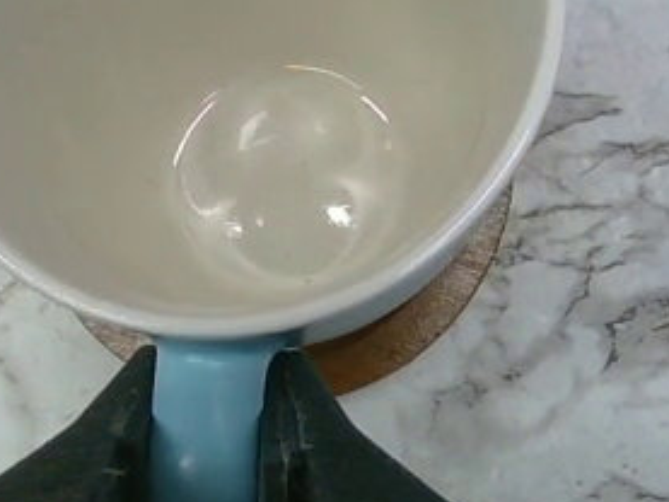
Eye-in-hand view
Which object, the brown saucer @ (440,319) or the blue cup @ (233,6), has more distance to the camera? Reply in plain English.
the brown saucer
Guess how far the spot at pixel (283,416) is from the lens. Reply in plain English.
Its depth is about 0.112 m.
Distance of the spot at pixel (597,425) from the lens? Reply in plain English.
0.214 m from the camera.
Compute the depth of the spot at pixel (518,85) in camera coordinates. Reply in plain English.
About 0.114 m from the camera.
What's the distance from my viewpoint to the spot at pixel (216,18)? Reply in plain English.
0.161 m or so.
What is the depth value of the spot at pixel (242,413)? Reply in plain English.
Estimated at 0.112 m.
Find out if the spot at pixel (39,276) is farther than 0.2 m from the camera
True or false?
false
